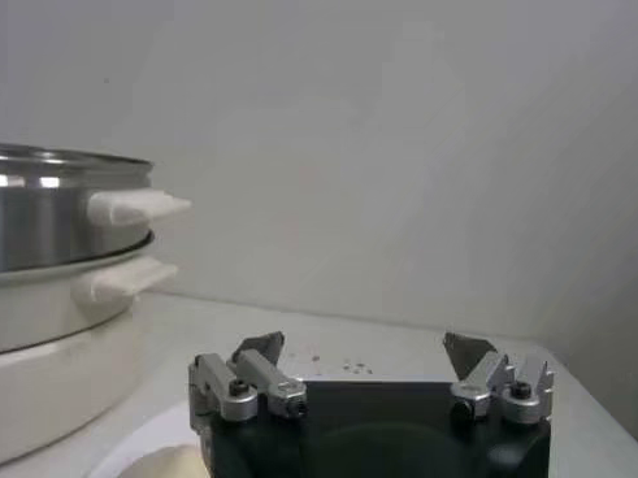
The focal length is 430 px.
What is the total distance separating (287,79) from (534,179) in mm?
382

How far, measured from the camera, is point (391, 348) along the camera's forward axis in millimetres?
579

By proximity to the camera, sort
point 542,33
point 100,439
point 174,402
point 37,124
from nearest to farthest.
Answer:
point 100,439
point 174,402
point 542,33
point 37,124

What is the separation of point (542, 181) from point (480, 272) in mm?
154

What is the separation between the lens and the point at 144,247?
1.259 ft

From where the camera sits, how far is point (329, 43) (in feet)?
1.994

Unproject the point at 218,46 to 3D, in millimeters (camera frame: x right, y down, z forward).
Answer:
(-147, -285, 638)

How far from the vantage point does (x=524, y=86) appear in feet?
1.824

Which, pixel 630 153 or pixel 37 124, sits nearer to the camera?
pixel 630 153

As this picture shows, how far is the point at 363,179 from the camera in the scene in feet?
2.046

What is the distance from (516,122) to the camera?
56.6cm

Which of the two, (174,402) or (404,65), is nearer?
(174,402)

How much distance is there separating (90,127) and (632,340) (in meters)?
0.888

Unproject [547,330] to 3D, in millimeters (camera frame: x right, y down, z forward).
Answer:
(341, 136, 611)

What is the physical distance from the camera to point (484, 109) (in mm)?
571

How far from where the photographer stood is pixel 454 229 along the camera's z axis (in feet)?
1.994

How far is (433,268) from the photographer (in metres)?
0.623

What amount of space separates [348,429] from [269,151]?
1.827ft

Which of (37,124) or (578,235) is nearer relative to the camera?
(578,235)

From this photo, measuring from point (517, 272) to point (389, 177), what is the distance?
0.233 metres

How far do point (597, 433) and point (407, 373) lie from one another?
0.681 feet

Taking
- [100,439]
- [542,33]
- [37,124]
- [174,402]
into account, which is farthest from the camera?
[37,124]

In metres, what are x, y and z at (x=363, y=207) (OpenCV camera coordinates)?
(0.067, -0.047, 0.630)
